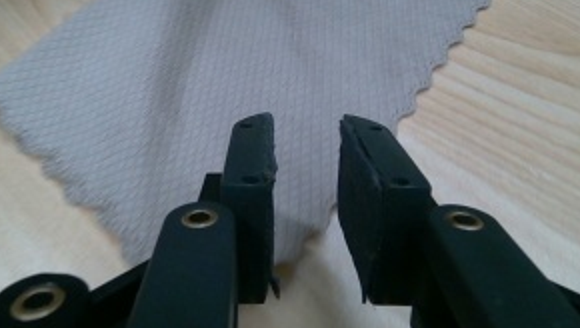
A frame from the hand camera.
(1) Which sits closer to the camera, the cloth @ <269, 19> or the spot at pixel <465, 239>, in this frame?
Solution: the spot at pixel <465, 239>
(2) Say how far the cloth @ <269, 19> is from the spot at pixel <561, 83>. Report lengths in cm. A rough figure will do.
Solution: around 11 centimeters
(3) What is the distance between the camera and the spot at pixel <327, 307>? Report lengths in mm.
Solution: around 119 millimeters
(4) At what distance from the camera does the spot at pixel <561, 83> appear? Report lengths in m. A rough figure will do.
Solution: around 0.16 meters
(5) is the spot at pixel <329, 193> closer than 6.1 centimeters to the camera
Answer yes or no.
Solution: no
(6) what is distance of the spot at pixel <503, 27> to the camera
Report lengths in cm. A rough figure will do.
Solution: around 17 centimeters
